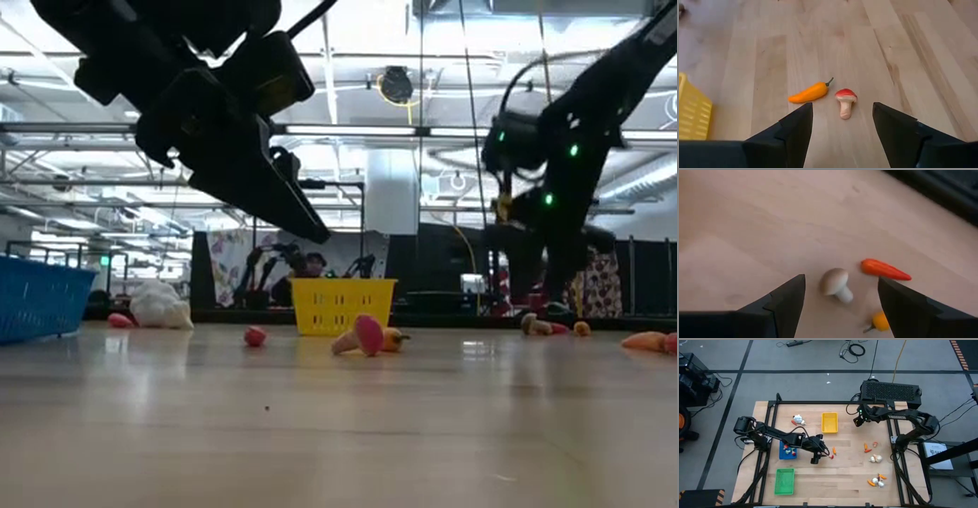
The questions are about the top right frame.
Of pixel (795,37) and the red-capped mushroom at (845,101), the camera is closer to the red-capped mushroom at (845,101).
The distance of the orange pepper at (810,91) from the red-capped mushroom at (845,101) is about 4.6 cm.
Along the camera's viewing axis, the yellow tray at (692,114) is 15.6 cm out.
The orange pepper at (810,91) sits 18.8 cm from the camera.
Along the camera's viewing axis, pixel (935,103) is 18.3 cm out.
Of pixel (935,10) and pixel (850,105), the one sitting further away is pixel (935,10).
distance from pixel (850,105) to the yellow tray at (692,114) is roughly 16.9 cm
